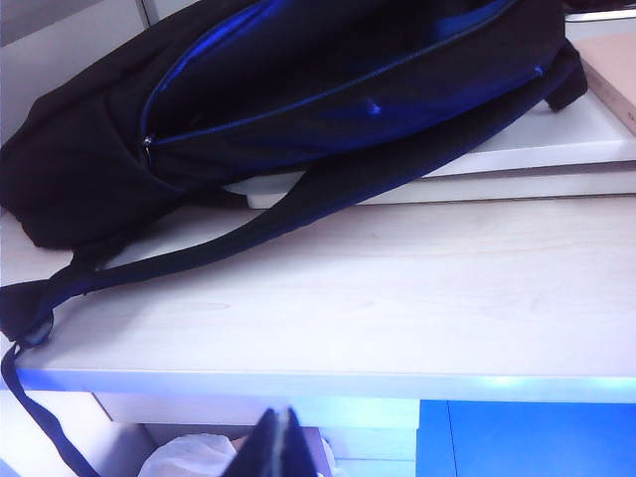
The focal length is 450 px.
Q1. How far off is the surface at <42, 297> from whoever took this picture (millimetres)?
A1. Approximately 280 millimetres.

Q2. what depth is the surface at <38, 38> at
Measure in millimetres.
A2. Depth: 486 millimetres.

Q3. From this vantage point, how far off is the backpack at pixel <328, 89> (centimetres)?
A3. 26.8 centimetres or so.

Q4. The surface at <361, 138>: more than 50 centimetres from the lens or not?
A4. No.

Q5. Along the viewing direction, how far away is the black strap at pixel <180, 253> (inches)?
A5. Roughly 11.9 inches.

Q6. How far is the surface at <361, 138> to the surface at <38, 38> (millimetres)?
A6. I'd say 422 millimetres.

